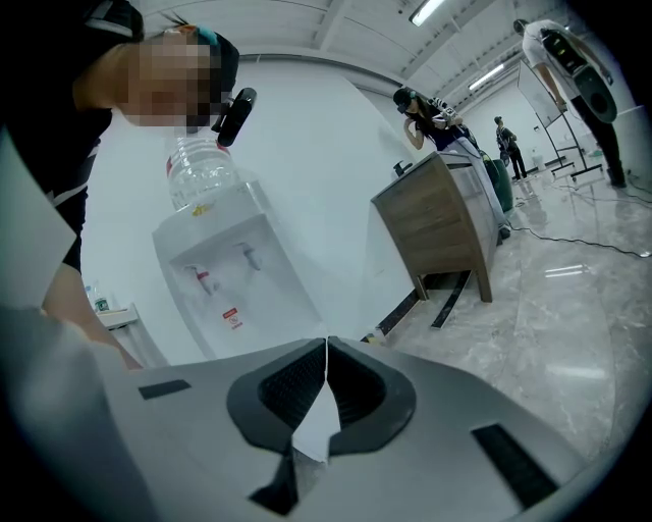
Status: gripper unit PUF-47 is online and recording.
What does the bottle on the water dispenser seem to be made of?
Clear plastic
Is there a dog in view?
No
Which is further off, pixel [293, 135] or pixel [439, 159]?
Pixel [293, 135].
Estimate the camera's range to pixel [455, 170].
~52.5cm.
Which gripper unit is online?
PUF-47
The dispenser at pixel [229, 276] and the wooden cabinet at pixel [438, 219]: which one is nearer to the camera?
The dispenser.
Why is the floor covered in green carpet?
The floor isn't green carpet; it is shiny, pale and marble-like.
